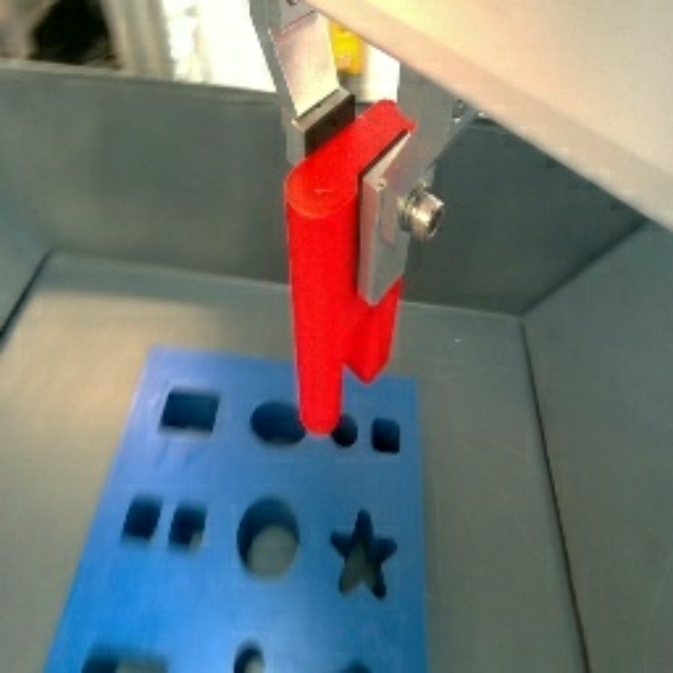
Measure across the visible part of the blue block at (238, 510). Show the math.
True size ≈ 22.7 cm
Edges: (98, 510), (421, 510)
Size in the image = 421 - 98 = 323 px
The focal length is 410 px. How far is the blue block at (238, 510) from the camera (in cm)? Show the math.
Depth = focal length × true size / size in the image = 410 × 22.7 / 323 = 28.8 cm
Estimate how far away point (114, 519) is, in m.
0.280
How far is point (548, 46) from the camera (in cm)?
6.2
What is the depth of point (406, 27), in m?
0.074
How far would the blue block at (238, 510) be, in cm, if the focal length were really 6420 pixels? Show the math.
Depth = focal length × true size / size in the image = 6420 × 22.7 / 323 = 451.2 cm
